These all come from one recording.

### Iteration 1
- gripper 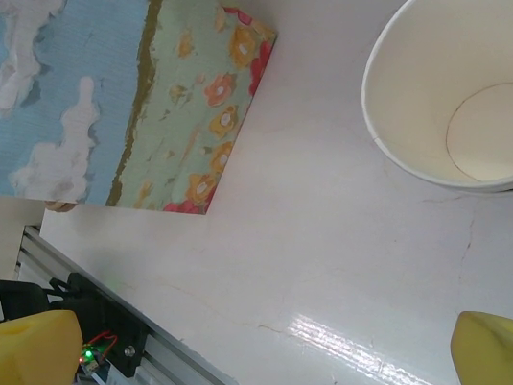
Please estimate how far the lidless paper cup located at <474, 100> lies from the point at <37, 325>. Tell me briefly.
The distance is about 248 mm.
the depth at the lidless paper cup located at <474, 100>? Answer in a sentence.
The lidless paper cup located at <474, 100> sits about 228 mm away.
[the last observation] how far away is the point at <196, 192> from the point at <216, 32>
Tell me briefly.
Somewhere around 157 mm.
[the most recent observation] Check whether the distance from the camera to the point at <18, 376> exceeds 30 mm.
Yes.

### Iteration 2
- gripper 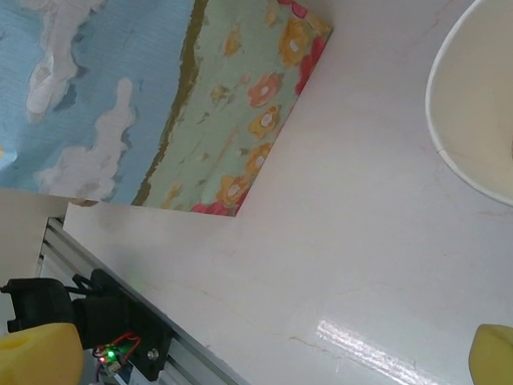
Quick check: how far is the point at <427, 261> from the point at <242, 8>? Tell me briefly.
I get 227 mm.

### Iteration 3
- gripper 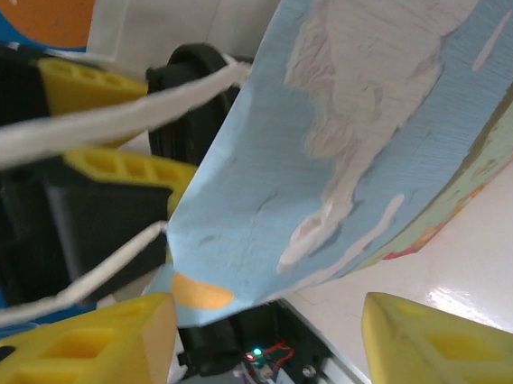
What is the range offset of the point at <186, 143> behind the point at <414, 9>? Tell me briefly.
I'd say 68 mm.

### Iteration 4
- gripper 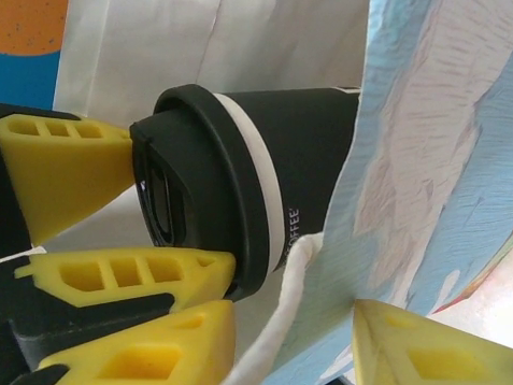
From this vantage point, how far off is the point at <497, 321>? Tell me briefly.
The point at <497, 321> sits about 298 mm away.
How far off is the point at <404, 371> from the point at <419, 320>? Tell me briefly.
My estimate is 19 mm.
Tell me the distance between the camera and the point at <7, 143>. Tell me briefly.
Around 156 mm.

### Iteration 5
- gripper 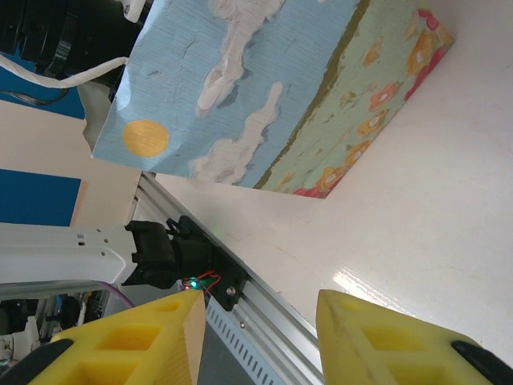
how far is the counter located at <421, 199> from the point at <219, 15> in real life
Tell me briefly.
That's roughly 254 mm.
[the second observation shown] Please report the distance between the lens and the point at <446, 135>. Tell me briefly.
Around 151 mm.
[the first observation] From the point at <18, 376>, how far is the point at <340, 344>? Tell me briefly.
It's about 277 mm.
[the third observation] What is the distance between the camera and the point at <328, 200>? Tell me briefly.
The camera is 123 mm from the point at <328, 200>.
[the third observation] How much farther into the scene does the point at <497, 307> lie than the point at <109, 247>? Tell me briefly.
My estimate is 158 mm.
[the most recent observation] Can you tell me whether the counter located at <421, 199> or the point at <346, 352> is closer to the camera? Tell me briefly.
Looks like the point at <346, 352>.
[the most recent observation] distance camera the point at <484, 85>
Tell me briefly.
Estimated at 286 mm.
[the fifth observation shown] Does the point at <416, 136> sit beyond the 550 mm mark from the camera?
No.
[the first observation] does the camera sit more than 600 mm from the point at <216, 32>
No.
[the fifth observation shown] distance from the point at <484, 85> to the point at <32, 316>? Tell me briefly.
It comes to 1467 mm.
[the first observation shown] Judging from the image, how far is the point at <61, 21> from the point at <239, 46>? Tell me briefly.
Somewhere around 158 mm.
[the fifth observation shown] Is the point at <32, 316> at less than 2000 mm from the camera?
Yes.
